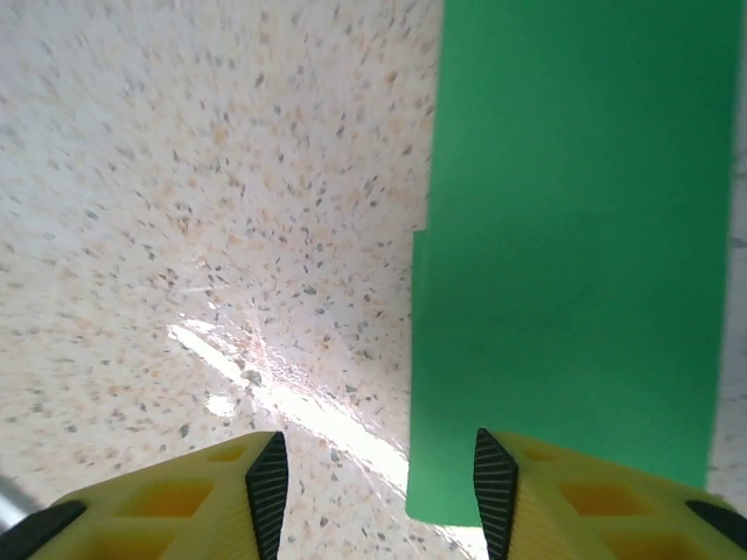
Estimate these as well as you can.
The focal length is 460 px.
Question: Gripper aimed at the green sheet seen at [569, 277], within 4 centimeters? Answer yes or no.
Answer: No.

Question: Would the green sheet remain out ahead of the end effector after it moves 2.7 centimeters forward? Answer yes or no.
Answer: Yes.

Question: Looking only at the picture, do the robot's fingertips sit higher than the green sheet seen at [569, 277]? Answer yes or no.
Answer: No.

